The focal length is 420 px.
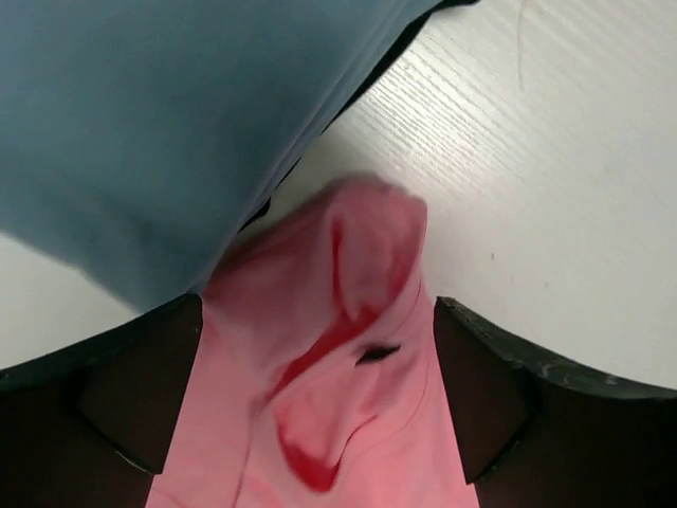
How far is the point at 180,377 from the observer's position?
5.20 inches

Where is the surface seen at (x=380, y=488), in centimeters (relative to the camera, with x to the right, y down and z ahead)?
(3.4, 15.8, 28.3)

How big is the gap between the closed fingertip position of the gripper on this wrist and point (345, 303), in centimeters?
6.9

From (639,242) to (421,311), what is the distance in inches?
4.83

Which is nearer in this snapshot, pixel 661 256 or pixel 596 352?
pixel 661 256

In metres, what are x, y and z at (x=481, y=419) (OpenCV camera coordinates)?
(0.037, 0.040, 0.101)

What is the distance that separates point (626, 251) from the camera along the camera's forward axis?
8.74 inches

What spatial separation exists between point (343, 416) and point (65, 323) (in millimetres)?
173

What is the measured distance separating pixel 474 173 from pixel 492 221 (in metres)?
0.028

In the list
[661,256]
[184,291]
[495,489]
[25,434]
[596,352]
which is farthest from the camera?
[596,352]

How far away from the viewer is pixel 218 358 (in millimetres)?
243

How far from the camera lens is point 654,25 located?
184mm

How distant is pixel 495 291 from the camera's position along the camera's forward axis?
23.0cm

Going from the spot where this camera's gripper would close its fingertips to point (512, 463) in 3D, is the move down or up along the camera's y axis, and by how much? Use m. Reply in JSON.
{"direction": "down", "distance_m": 0.025}

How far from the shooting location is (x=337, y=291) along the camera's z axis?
215 mm

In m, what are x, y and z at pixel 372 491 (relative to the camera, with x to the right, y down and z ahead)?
(0.029, 0.161, 0.284)

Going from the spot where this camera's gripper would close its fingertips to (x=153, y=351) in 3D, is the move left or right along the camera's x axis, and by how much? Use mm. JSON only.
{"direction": "left", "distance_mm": 43}

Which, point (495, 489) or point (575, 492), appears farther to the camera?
point (495, 489)

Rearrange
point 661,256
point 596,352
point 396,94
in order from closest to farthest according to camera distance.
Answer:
point 396,94, point 661,256, point 596,352

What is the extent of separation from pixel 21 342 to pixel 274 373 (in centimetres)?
15.2

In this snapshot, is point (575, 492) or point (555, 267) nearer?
point (575, 492)

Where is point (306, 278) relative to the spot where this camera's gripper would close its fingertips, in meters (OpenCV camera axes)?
(-0.007, -0.006, 0.064)

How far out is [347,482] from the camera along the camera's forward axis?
0.280m

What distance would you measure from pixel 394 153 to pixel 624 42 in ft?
0.373

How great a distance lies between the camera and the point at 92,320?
236mm

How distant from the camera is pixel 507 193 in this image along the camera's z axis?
211 millimetres

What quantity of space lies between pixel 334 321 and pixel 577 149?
0.148 meters
